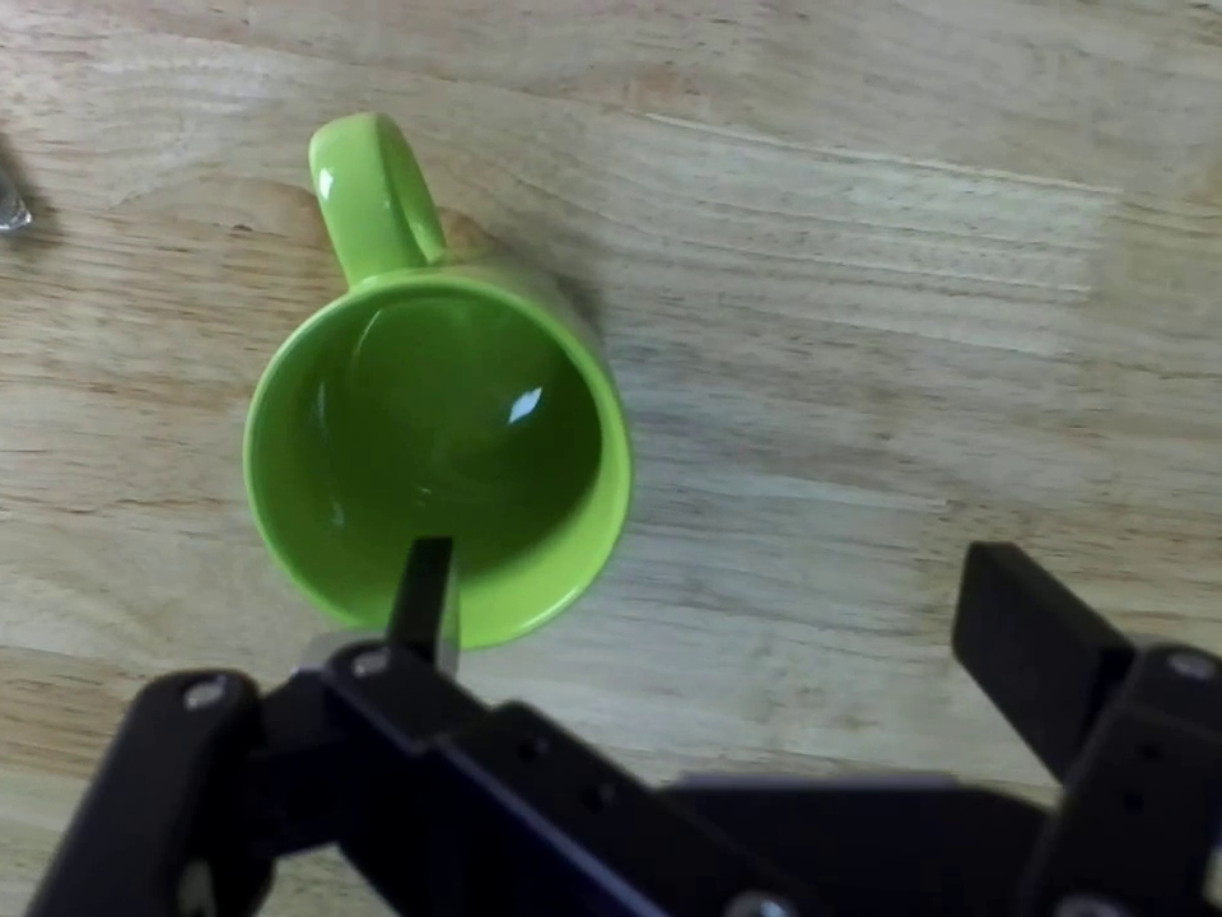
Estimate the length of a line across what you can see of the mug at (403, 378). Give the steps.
True size ≈ 7.6 cm
Edge pixels: (279, 350), (626, 429)
Apparent size = √((626 − 279)² + (429 − 350)²) = 356 px
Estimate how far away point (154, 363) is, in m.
0.29
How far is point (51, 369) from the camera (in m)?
0.29
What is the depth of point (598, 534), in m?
0.22
